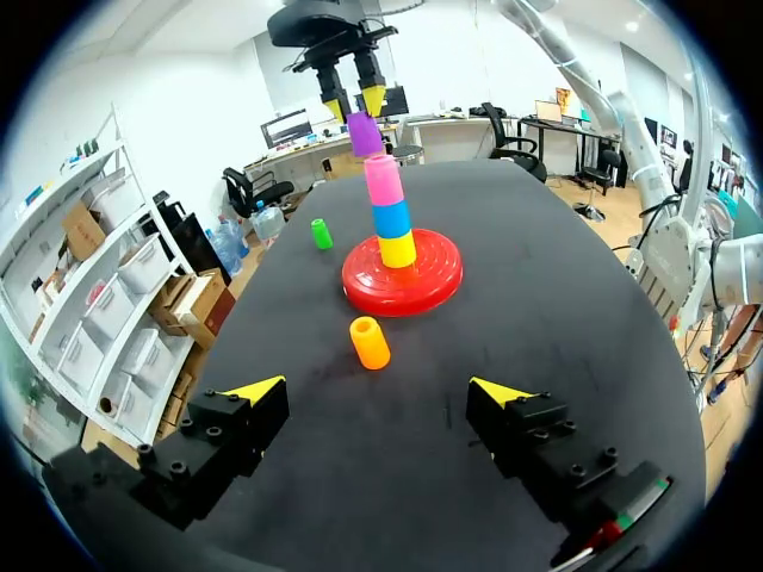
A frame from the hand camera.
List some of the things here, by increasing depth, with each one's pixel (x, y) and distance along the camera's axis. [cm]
- orange plastic cup: [370, 343]; 23.3 cm
- red round base: [374, 288]; 32.2 cm
- cardboard box: [202, 310]; 116.4 cm
- black office chair: [532, 163]; 143.4 cm
- computer monitor: [547, 111]; 177.1 cm
- computer monitor: [395, 103]; 200.6 cm
- black office chair: [243, 194]; 208.8 cm
- computer monitor: [293, 125]; 229.4 cm

